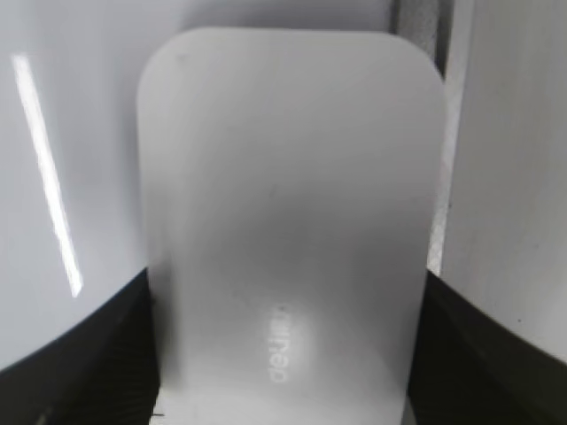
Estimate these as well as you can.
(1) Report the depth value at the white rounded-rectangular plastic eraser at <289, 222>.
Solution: about 8.9 cm
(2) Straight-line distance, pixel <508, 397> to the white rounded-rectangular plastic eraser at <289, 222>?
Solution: about 4.7 cm
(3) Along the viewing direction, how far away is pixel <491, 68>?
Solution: about 11.3 cm
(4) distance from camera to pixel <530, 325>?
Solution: about 14.1 cm
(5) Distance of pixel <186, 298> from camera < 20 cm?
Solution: yes
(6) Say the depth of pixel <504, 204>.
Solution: about 12.6 cm
